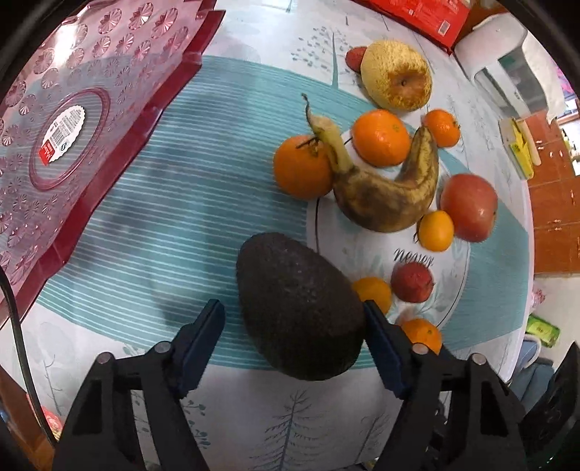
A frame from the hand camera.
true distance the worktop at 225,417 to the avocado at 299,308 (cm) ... 10.9
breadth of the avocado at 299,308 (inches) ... 2.1
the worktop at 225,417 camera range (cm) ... 11.6
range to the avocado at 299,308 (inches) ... 3.4
